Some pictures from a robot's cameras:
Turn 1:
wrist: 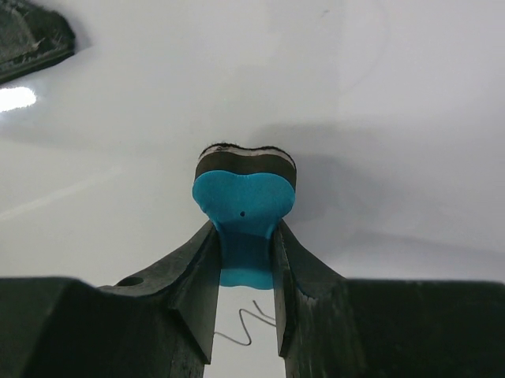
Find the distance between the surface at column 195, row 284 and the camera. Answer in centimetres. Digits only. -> 8.2
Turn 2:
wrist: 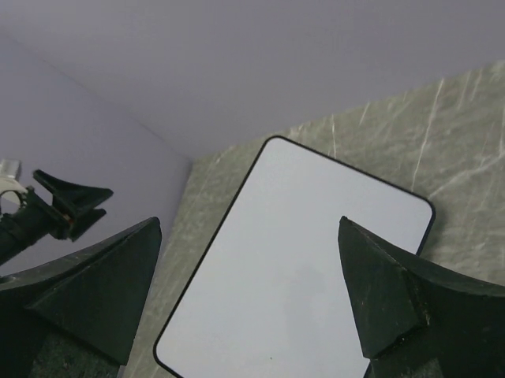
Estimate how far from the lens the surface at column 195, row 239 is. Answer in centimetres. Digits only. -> 88.5
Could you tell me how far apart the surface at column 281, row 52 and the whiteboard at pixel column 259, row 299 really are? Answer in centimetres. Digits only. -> 48.7
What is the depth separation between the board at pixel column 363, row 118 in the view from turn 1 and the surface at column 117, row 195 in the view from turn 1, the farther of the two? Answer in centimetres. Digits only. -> 3.6
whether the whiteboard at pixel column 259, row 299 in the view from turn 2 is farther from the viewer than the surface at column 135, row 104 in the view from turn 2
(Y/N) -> N
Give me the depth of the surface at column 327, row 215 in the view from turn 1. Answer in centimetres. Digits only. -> 15.4
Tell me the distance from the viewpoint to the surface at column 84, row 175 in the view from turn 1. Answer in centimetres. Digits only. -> 17.9
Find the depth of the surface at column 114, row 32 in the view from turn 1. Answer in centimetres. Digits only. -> 15.6
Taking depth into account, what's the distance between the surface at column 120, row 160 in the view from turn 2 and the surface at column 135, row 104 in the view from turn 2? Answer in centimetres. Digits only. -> 17.4
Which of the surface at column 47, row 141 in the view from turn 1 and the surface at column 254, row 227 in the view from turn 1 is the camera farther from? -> surface at column 47, row 141 in the view from turn 1
